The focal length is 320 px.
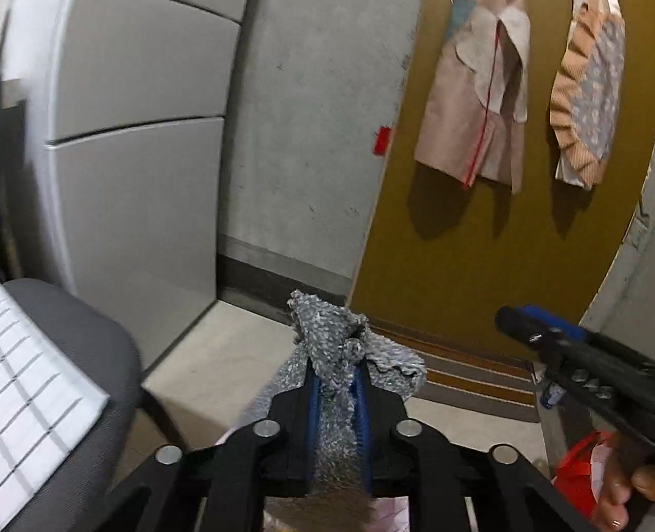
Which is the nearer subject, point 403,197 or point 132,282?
point 132,282

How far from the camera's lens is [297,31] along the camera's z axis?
68.0 cm

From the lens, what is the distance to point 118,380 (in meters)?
0.200

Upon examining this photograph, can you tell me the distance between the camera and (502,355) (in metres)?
0.937

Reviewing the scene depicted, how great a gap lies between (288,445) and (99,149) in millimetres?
562

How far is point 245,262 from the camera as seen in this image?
103.0 centimetres

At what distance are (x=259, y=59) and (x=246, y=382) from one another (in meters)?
0.890

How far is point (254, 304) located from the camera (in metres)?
1.066

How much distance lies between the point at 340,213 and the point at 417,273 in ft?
0.887

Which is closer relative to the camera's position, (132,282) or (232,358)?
(132,282)

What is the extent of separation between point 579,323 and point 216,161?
3.909 ft

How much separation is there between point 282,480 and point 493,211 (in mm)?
810

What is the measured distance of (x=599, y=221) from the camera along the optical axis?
632 millimetres

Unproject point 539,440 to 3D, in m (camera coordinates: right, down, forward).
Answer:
(0.656, 0.526, 0.701)

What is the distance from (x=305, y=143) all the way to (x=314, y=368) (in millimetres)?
806

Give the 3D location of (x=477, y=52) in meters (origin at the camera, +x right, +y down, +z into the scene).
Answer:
(0.309, -0.455, 0.496)

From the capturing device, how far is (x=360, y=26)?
641 millimetres

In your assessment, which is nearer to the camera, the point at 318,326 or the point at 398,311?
the point at 318,326

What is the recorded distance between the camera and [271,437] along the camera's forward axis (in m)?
0.070

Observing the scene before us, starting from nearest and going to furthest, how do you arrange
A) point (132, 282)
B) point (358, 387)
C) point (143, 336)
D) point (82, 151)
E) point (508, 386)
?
point (358, 387), point (82, 151), point (132, 282), point (143, 336), point (508, 386)

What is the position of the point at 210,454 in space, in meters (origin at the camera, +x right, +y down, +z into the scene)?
(-0.031, 0.049, 0.068)

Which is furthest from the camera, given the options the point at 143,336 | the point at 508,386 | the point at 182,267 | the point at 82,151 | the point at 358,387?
the point at 508,386

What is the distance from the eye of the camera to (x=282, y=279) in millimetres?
1022
